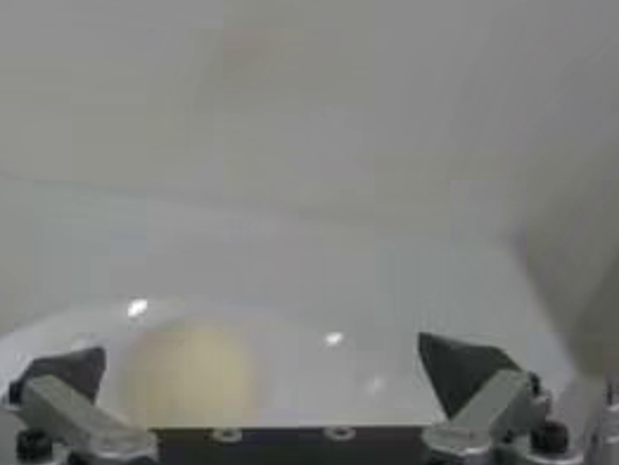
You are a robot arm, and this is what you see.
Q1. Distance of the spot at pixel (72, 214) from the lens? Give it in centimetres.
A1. 69.8 cm

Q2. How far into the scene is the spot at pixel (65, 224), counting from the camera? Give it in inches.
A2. 27.3 in

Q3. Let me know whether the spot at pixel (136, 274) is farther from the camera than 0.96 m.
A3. no

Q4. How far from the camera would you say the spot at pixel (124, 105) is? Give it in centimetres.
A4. 66.3 cm

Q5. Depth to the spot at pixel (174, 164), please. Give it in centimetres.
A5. 68.8 cm

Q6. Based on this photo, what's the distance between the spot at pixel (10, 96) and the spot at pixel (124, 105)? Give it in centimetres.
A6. 10.0 cm

